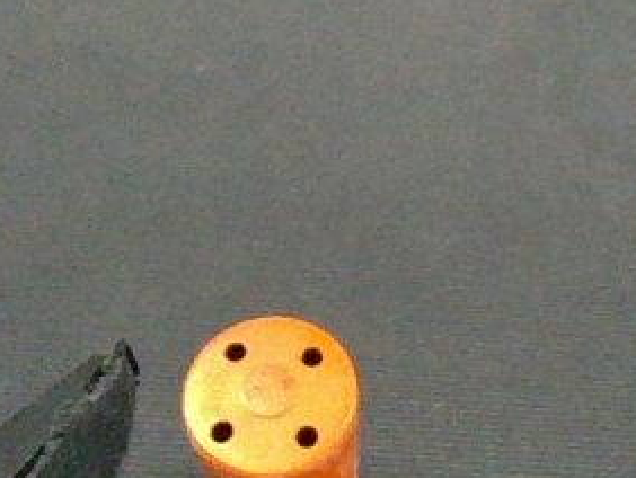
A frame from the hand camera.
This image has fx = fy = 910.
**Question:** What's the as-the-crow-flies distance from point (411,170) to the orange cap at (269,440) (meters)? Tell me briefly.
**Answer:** I'd say 0.188 m.

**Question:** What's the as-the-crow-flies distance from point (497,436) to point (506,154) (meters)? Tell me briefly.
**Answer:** I'd say 0.137 m.

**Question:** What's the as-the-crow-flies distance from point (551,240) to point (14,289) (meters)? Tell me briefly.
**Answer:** I'd say 0.211 m.

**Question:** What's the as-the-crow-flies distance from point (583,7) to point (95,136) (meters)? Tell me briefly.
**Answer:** I'd say 0.257 m.

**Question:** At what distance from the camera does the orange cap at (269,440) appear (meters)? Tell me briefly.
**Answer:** 0.228 m or so.

